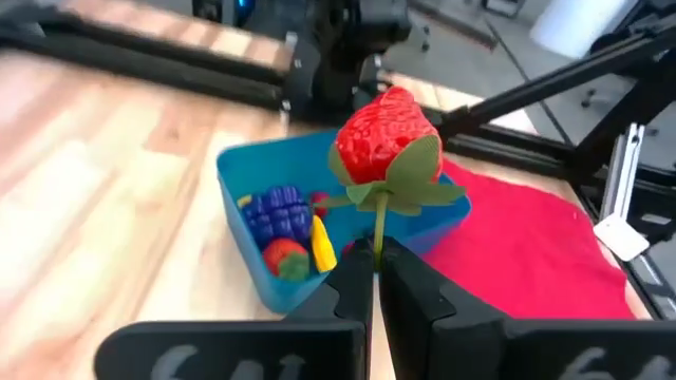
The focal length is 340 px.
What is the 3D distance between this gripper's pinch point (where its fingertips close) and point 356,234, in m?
0.206

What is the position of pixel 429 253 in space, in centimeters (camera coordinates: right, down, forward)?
(8.0, 5.5, 31.2)

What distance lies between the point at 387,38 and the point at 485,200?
0.207 meters

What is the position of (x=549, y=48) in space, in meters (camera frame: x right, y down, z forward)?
(2.137, -1.491, 3.477)

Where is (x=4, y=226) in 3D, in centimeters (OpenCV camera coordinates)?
(-24.0, 2.4, 24.1)

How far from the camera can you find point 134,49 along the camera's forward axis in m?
0.401

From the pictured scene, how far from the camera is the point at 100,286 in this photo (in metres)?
0.232

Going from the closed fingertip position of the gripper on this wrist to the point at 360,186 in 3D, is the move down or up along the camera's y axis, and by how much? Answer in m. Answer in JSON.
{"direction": "up", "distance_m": 0.021}

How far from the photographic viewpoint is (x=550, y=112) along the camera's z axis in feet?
8.238

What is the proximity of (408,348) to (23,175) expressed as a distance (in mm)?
337

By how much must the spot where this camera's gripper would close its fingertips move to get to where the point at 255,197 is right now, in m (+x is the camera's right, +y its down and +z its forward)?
(-0.077, -0.015, 0.154)

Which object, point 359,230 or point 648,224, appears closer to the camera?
point 359,230

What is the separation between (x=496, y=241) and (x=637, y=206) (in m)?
0.321

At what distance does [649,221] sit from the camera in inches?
20.69

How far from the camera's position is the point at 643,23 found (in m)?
0.369

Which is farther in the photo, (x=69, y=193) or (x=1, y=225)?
(x=69, y=193)

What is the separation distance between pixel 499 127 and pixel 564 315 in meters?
0.272

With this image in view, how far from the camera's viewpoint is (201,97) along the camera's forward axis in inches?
15.53

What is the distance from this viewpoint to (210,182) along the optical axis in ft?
1.039

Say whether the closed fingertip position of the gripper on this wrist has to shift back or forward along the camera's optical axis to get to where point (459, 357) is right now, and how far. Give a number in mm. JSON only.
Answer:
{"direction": "back", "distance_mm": 62}

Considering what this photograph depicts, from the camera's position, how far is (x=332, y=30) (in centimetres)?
34.5

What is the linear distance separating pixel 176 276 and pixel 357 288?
22.3 centimetres

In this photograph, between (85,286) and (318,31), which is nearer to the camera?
(85,286)

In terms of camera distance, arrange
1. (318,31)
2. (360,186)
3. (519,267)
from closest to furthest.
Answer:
(360,186)
(519,267)
(318,31)

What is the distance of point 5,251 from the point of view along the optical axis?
23.1cm

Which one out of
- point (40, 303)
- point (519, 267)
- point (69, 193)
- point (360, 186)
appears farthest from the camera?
point (519, 267)

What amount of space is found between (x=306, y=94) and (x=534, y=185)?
0.315 m
